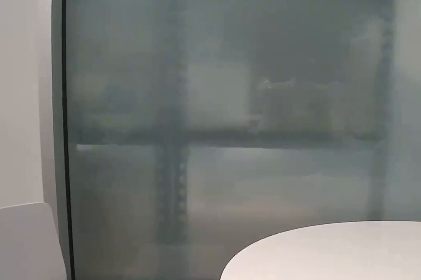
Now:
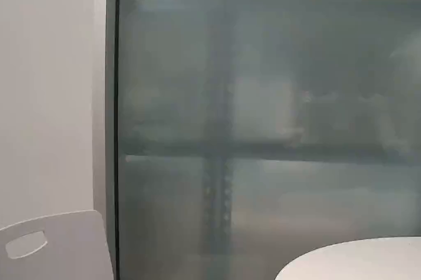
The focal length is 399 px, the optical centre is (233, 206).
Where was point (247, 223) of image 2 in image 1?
[202, 211]
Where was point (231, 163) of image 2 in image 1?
[185, 151]
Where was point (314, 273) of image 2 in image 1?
[265, 261]
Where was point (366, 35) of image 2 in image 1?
[319, 20]
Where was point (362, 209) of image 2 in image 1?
[317, 195]
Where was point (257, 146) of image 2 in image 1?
[212, 133]
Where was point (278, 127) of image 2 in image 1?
[233, 113]
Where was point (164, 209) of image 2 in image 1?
[118, 199]
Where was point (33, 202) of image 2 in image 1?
out of view
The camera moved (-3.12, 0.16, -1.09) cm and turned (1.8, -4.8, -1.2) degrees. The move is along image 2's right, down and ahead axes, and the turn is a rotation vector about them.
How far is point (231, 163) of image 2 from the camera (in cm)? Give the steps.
Same point in image 1: (185, 151)
Lens distortion: small
With the camera's turn undone = (185, 151) rotated by (-1.8, 4.8, 1.2) degrees = (220, 163)
Parallax in x = 220 − 231 = -11 px
Pixels from centre = 220 − 233 = -13 px
Depth = (focal length × move right − pixels from centre × move ahead) / parallax = (399 × (-3.12) − (-13) × (-1.09)) / (-11) = (-1244.88 − 14.17) / (-11) = -1259.05 / (-11) = 114.5 cm
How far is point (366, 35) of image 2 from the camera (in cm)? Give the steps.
Same point in image 1: (319, 20)
Lens distortion: too large to triangulate
Depth ≈ 103.3 cm
